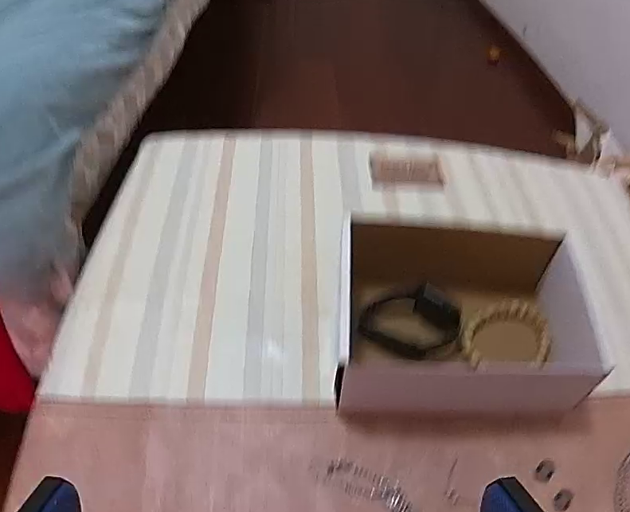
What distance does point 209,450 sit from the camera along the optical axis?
303mm

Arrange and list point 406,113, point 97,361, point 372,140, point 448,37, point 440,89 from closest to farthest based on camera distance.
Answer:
point 97,361
point 372,140
point 406,113
point 440,89
point 448,37

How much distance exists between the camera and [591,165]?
91.6cm

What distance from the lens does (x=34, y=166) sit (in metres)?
0.399

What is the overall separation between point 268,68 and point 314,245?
52.20 inches

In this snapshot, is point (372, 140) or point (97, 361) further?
point (372, 140)

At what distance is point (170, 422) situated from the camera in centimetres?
31.6

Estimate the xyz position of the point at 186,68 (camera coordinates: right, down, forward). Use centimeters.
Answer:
(-43.3, -67.4, 160.2)

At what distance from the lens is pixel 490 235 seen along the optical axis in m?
0.353

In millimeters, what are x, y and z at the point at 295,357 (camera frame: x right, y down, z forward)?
(-14, 74, 353)

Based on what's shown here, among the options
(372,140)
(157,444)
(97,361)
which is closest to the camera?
(157,444)

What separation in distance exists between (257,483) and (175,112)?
131.6 cm

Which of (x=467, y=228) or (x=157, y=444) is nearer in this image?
(x=157, y=444)

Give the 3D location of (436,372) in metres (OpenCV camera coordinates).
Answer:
(0.072, 0.066, 0.274)

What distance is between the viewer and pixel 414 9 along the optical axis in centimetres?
202.7

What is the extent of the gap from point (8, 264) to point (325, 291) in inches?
11.36

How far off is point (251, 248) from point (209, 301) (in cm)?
6.4

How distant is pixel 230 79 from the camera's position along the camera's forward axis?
153.9cm

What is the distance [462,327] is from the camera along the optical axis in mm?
369

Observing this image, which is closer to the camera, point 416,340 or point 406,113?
point 416,340

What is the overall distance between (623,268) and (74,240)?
1.875ft

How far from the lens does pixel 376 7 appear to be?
2.027 meters

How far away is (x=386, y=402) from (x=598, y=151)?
0.935 meters
